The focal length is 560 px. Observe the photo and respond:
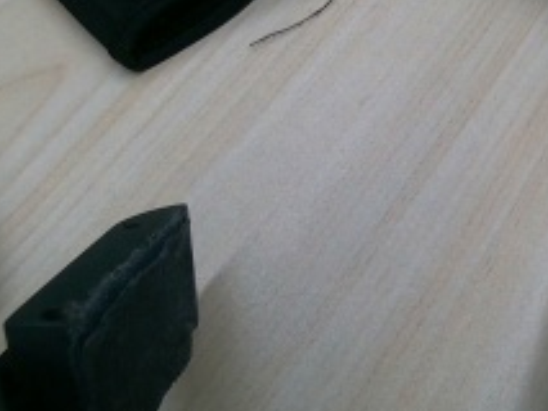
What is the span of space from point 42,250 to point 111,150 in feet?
0.083

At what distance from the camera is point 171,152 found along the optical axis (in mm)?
127

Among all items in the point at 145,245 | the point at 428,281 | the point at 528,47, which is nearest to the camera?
the point at 145,245

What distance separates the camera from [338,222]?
11.4 cm

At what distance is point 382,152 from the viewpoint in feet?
0.393

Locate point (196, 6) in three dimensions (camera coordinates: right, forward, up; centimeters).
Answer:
(-1.8, 14.2, 4.9)

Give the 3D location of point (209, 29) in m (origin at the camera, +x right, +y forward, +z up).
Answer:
(-0.015, 0.141, 0.043)

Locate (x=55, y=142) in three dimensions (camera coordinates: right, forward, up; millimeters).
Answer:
(-47, 132, 14)

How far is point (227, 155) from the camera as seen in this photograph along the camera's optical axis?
4.91 inches

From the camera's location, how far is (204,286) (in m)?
0.112

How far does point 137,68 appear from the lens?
0.138 metres

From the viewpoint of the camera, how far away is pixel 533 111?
4.69 inches

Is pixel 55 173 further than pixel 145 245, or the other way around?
pixel 55 173

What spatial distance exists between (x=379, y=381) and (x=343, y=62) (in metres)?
0.074

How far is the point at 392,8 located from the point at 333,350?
87 mm

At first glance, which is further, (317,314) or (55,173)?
(55,173)

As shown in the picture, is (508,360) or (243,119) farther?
(243,119)

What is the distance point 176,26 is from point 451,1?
69mm

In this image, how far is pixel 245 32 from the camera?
0.461 ft

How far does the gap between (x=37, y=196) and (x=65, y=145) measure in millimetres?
13

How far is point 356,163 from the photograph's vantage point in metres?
0.119

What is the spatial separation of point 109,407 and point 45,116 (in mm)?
85

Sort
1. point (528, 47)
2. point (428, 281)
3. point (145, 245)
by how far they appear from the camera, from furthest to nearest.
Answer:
point (528, 47) > point (428, 281) > point (145, 245)
